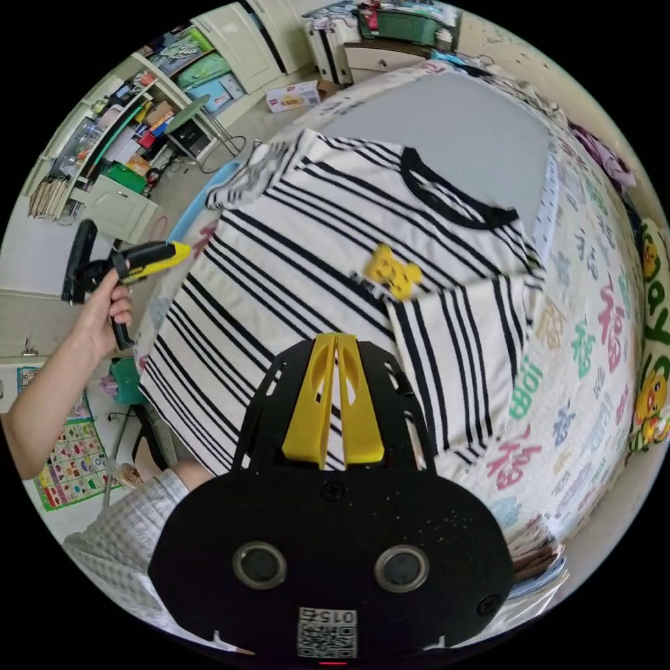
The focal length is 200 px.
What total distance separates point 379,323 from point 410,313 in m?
0.040

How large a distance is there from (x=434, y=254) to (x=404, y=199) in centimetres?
9.4

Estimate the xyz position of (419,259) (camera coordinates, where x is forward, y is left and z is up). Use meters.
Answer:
(0.227, -0.106, 0.103)

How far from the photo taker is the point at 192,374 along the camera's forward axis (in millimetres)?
278

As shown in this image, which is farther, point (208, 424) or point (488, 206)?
point (208, 424)

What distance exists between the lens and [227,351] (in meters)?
0.267

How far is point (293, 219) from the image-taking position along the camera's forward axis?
0.825ft

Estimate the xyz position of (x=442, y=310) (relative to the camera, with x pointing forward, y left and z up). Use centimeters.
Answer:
(22.2, -13.1, 3.8)

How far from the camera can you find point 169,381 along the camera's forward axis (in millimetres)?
288

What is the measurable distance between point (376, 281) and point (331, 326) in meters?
0.080

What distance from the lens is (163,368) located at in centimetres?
29.1

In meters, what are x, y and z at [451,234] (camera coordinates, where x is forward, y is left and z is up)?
(0.219, -0.156, 0.144)

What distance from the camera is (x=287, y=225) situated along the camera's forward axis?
0.829 ft

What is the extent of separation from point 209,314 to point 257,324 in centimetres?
9.5

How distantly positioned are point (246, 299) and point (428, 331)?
25.2 centimetres

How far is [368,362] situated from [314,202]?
0.266 metres

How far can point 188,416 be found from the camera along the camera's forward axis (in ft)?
0.920

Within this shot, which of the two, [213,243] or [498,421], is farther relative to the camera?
[213,243]

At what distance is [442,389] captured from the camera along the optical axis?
0.734 ft

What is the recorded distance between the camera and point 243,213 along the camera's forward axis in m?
0.263
